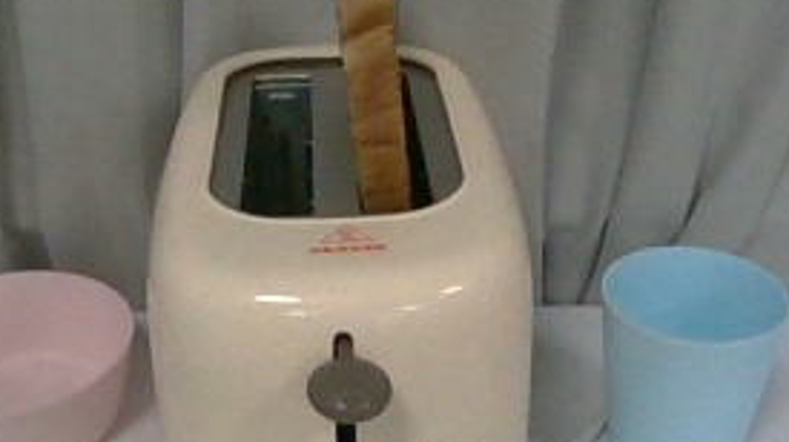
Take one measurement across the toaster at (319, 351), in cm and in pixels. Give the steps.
Real size ≈ 12.2 cm
Edges: (153, 351), (529, 351)
Apparent size = 529 - 153 = 376 px
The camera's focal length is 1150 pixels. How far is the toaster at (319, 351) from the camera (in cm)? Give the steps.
Depth = focal length × real size / apparent size = 1150 × 12.2 / 376 = 37.3 cm
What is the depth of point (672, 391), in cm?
46.7
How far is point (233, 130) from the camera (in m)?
0.453
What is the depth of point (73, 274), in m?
0.574
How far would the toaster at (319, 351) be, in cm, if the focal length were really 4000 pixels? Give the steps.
Depth = focal length × real size / apparent size = 4000 × 12.2 / 376 = 129.8 cm
